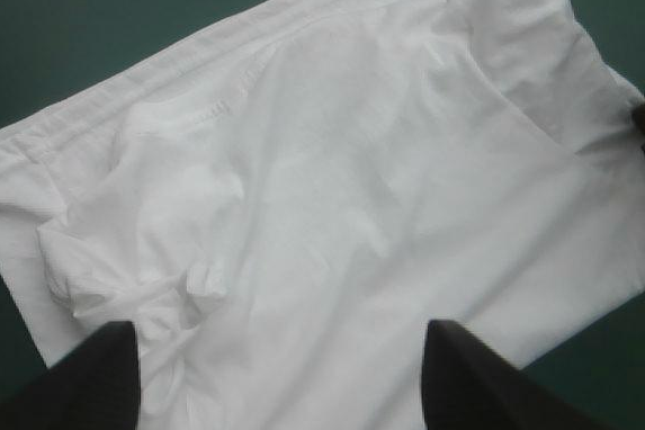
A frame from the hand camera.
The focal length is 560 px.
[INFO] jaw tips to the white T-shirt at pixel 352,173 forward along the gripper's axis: 27.0 centimetres
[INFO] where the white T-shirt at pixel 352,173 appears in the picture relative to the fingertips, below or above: above
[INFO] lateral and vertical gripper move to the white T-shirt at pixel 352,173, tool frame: 5.1 centimetres to the right; 4.0 centimetres down
